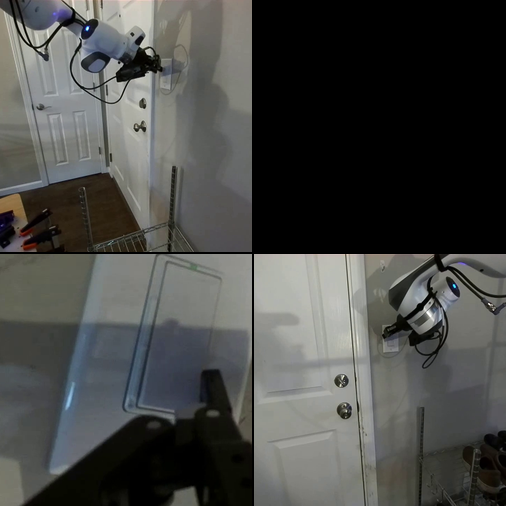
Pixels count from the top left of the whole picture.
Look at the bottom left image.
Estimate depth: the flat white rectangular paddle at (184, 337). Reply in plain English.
Roughly 17.1cm.
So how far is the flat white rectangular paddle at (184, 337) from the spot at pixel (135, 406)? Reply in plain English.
About 3.6cm.
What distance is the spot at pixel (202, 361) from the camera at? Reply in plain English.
The spot at pixel (202, 361) sits about 17.4cm away.
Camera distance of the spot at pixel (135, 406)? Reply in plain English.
Around 16.7cm.
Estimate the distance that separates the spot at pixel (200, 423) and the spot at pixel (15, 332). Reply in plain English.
About 7.9cm apart.
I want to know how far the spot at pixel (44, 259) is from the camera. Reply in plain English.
15.8cm from the camera.
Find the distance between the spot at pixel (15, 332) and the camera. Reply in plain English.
The camera is 15.8cm from the spot at pixel (15, 332).
